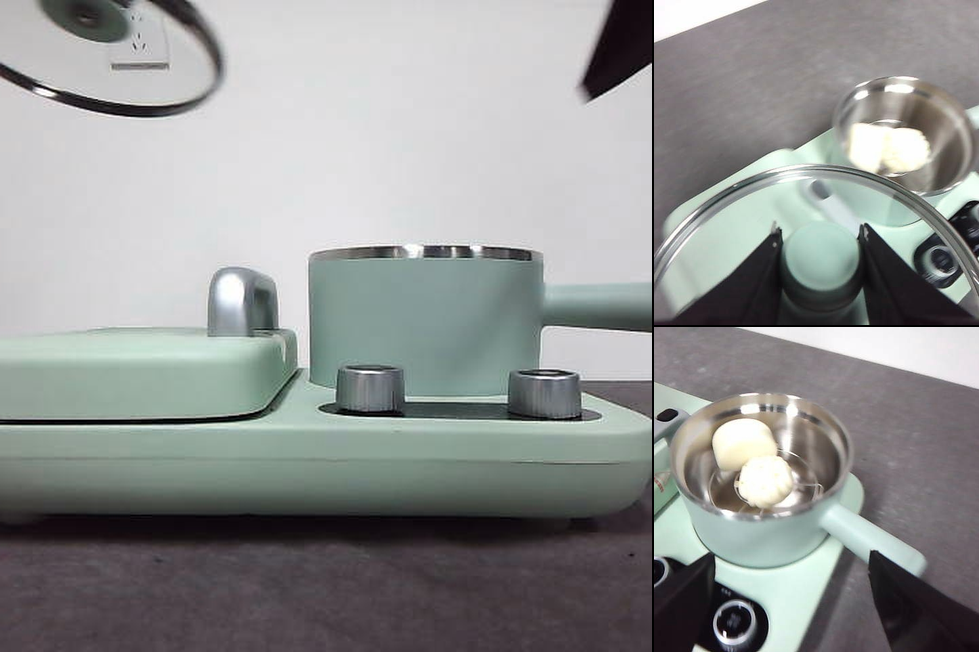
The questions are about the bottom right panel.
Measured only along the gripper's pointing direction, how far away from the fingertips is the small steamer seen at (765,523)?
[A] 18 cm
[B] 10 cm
[B] 10 cm
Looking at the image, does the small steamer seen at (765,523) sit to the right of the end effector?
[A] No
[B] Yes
[A] No
